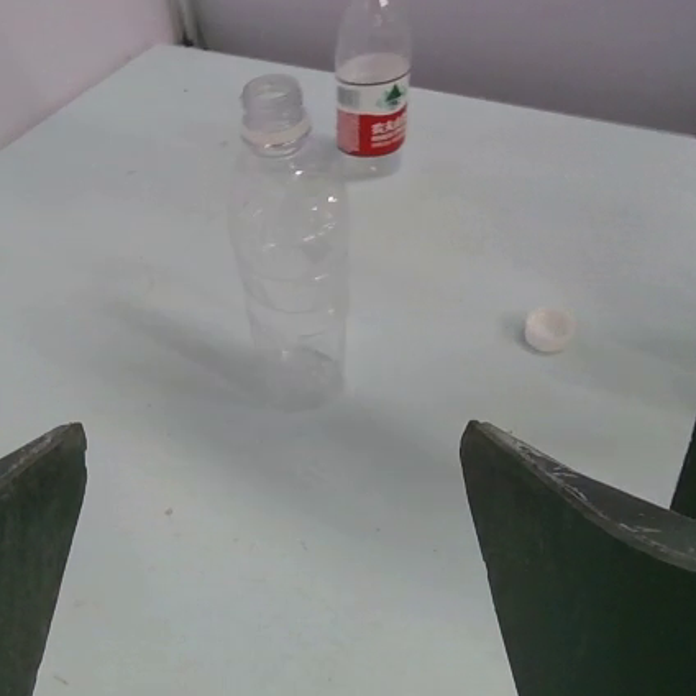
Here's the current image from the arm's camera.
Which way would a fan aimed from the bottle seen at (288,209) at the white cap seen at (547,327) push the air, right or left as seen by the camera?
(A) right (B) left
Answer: (A)
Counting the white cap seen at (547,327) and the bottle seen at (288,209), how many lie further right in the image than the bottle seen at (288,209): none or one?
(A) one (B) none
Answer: (A)
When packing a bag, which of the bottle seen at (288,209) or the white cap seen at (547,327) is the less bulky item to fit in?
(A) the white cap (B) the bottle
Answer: (A)
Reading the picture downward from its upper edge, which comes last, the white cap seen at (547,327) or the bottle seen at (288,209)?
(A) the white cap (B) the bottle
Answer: (A)
